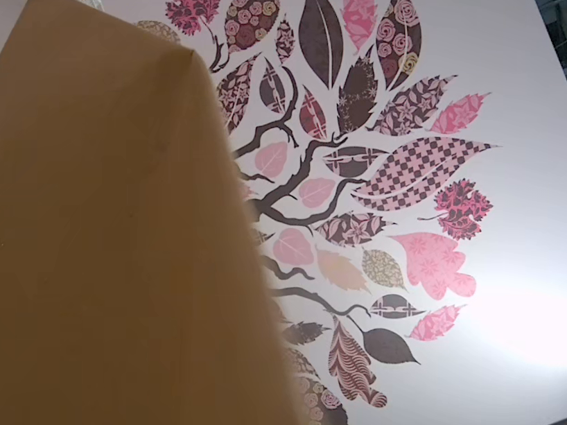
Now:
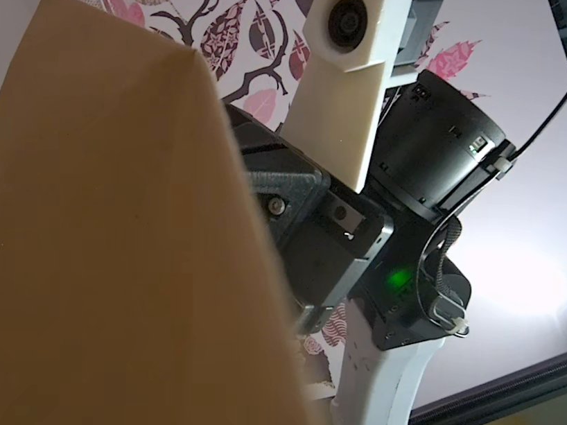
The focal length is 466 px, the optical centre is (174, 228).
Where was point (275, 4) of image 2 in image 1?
[284, 61]
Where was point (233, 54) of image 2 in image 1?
[244, 109]
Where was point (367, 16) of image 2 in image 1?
moved
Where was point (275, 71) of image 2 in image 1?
[286, 124]
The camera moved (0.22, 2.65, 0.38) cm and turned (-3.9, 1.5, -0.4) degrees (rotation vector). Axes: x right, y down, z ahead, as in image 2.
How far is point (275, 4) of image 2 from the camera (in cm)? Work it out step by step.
In image 1: (284, 61)
Lens distortion: small, but non-square pixels can throw off triangulation
Depth ≈ 69.9 cm
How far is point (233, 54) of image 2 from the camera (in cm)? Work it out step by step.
In image 1: (244, 109)
Lens distortion: small, but non-square pixels can throw off triangulation
Depth ≈ 71.5 cm
